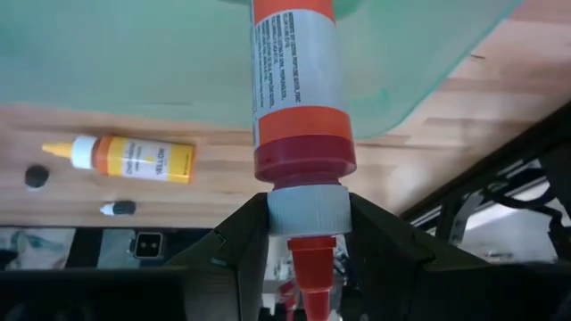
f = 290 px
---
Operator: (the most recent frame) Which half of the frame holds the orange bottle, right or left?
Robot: Left.
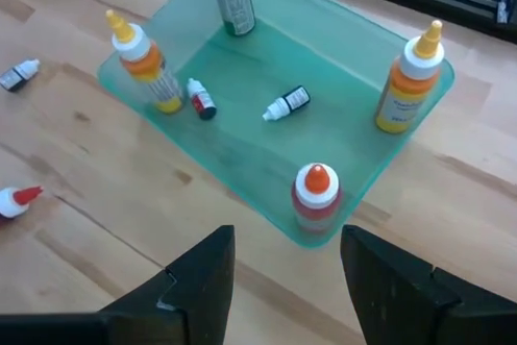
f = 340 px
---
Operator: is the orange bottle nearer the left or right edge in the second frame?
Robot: Right.
